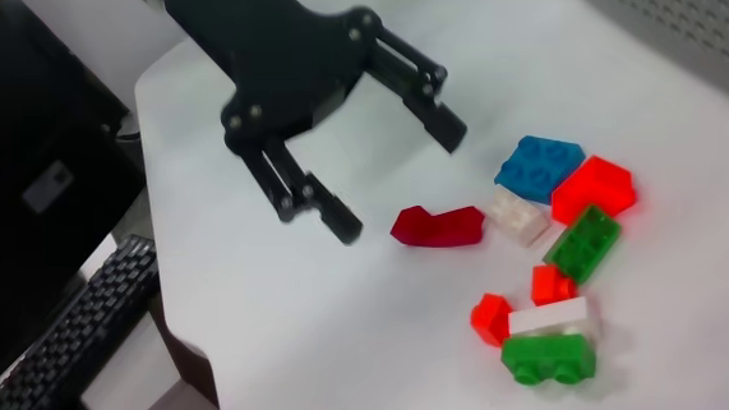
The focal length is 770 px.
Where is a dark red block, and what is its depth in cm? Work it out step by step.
Location: (435, 227)
Edges: (437, 213), (437, 247)
Size in pixels = 247 - 213 = 34 px
Real size ~ 1.8 cm
Depth = focal length * real size / size in pixels = 770 * 1.8 / 34 = 40.8 cm
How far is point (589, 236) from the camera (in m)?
0.329
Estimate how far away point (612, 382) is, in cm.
28.9
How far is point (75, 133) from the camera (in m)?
0.769
